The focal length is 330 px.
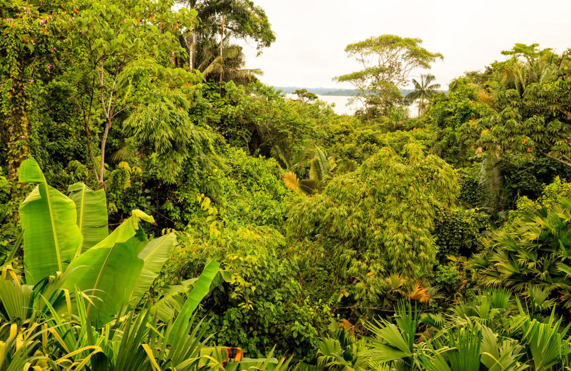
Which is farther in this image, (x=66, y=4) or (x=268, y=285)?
(x=66, y=4)

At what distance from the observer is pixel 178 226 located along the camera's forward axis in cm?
749

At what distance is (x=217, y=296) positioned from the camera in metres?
4.62

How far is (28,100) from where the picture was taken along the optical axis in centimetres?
633

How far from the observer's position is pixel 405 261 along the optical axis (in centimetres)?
679

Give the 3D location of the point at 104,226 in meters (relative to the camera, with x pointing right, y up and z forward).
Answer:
(-1.94, -0.44, 3.59)

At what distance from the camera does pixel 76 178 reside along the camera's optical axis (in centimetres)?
765

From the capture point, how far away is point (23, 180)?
3.11 metres

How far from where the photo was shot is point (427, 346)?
3367mm

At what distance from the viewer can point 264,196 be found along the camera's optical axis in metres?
11.2

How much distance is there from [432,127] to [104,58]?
18.3 meters

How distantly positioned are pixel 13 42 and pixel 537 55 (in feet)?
94.0

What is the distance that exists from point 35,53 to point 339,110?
108ft

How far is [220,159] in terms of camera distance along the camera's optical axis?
9172 millimetres

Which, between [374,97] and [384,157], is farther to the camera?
[374,97]

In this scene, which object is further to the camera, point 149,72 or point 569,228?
point 149,72

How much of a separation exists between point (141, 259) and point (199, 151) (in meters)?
5.24

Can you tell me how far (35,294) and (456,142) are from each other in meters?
16.8

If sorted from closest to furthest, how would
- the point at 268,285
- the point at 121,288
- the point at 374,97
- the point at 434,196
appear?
the point at 121,288 < the point at 268,285 < the point at 434,196 < the point at 374,97

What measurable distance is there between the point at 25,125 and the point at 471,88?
18295mm

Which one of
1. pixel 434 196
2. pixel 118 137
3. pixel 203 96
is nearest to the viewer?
pixel 434 196

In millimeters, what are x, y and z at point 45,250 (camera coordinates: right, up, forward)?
(-2091, -567, 2912)

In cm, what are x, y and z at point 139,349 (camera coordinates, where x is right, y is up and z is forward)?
(-83, -93, 191)
